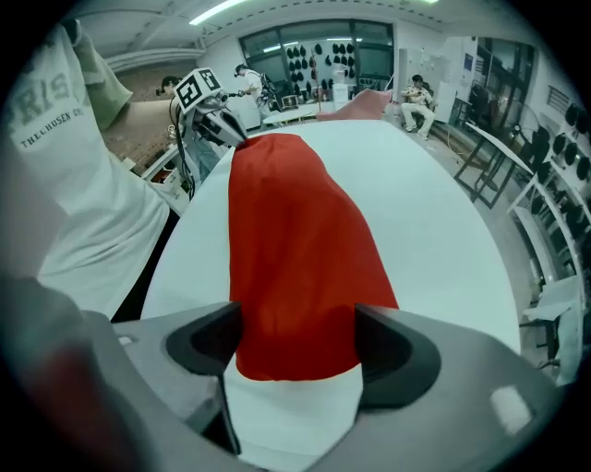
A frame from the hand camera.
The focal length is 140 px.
- Please report the distance between the lens and point (241, 147).
[A] 27.2 centimeters
[B] 43.4 centimeters
- A
- Camera distance of point (414, 182)?
[A] 70.2 centimeters
[B] 19.9 centimeters
[C] 10.6 centimeters
[D] 37.3 centimeters
- B
- What distance separates point (353, 147) from point (387, 190)?
[A] 24.6 centimeters
[B] 17.5 centimeters
- B
